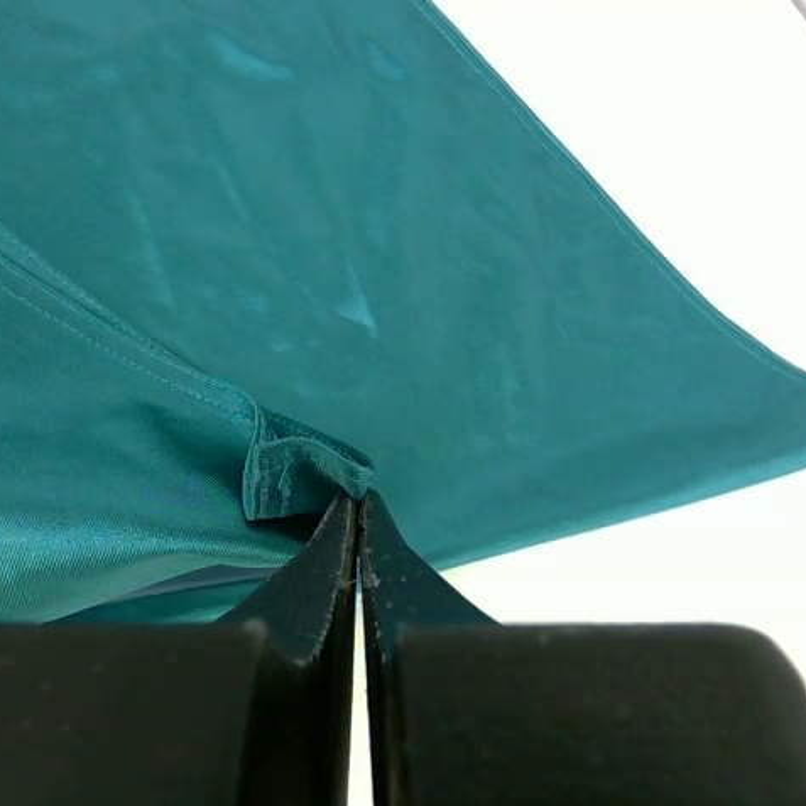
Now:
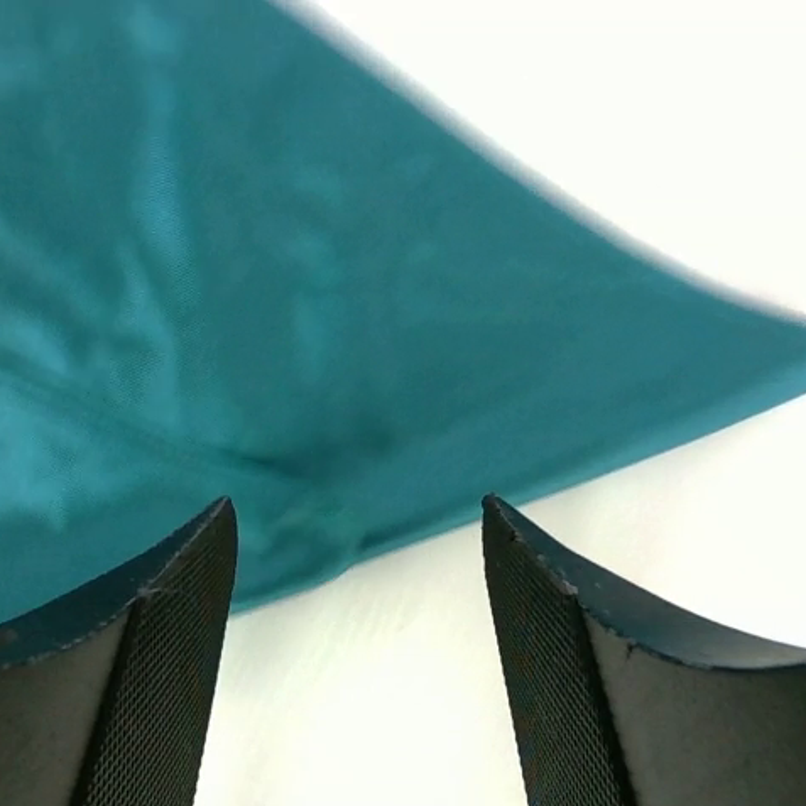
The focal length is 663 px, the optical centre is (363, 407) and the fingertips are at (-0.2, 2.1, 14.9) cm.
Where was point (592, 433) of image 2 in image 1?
[692, 465]
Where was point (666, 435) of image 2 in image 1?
[749, 473]
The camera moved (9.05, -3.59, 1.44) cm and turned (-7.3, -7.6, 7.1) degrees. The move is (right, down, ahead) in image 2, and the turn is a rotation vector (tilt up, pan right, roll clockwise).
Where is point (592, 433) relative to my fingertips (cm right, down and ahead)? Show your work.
In image 1: (692, 465)
Lens distortion: small
With the camera's turn undone = (692, 465) rotated by (7.3, 7.6, -7.1) degrees = (810, 331)
Parallax in x = 810 - 592 = 218 px
Pixels from centre = 810 - 363 = 447 px
Depth = (focal length * move right - pixels from centre * move ahead) / parallax = (663 * 9.05 - 447 * 1.44) / 218 = (6000.15 - 643.68) / 218 = 5356.47 / 218 = 24.6 cm
Right of the camera = (x - centre x) * depth / focal length = (592 - 363) * 24.6 / 663 = 8.5 cm
Down from the camera = (y - centre y) * depth / focal length = (433 - 407) * 24.6 / 663 = 1.0 cm
From the fingertips = (right, down, depth) - fingertips = (8.5, 1.0, 24.6) - (-0.2, 2.1, 14.9) = (8.7, -1.1, 9.7) cm
If I closed now, would that point be between the fingertips? no
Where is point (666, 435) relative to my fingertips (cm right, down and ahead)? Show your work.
In image 1: (749, 473)
Lens distortion: small
With the camera's turn undone = (749, 473) rotated by (7.3, 7.6, -7.1) degrees = (878, 332)
Parallax in x = 878 - 666 = 212 px
Pixels from centre = 878 - 363 = 515 px
Depth = (focal length * move right - pixels from centre * move ahead) / parallax = (663 * 9.05 - 515 * 1.44) / 212 = (6000.15 - 741.6) / 212 = 5258.55 / 212 = 24.8 cm
Right of the camera = (x - centre x) * depth / focal length = (666 - 363) * 24.8 / 663 = 11.3 cm
Down from the camera = (y - centre y) * depth / focal length = (435 - 407) * 24.8 / 663 = 1.0 cm
From the fingertips = (right, down, depth) - fingertips = (11.3, 1.0, 24.8) - (-0.2, 2.1, 14.9) = (11.5, -1.1, 9.9) cm
If I closed now, would that point be between the fingertips? no
